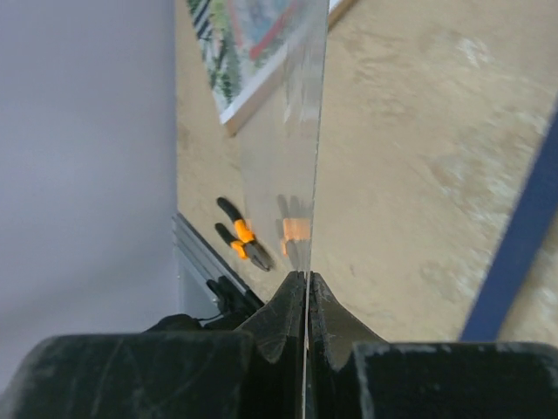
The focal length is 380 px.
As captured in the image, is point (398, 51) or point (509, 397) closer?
point (509, 397)

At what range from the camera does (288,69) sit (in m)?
0.383

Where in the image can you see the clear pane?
(288, 157)

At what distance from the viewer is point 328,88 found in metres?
0.343

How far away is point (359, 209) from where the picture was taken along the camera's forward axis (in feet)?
1.111

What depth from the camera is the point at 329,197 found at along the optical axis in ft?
1.211

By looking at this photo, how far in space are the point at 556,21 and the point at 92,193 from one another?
2.113 feet

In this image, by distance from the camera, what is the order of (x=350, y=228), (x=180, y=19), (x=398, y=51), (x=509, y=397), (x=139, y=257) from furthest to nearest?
(x=139, y=257)
(x=180, y=19)
(x=350, y=228)
(x=398, y=51)
(x=509, y=397)

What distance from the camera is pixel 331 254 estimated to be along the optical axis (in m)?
0.382

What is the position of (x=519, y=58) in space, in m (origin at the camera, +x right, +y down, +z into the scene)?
(0.140, -0.089, 0.209)

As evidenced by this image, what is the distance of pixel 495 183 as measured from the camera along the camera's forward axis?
233 mm

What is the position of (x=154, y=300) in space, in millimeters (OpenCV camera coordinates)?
(-257, 190, 808)

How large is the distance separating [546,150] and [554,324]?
0.110 metres

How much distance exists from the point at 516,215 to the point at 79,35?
581 mm

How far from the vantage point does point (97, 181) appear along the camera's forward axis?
63.9cm

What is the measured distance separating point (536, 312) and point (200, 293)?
0.585m

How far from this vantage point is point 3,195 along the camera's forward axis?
1.884ft

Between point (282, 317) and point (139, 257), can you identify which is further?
point (139, 257)
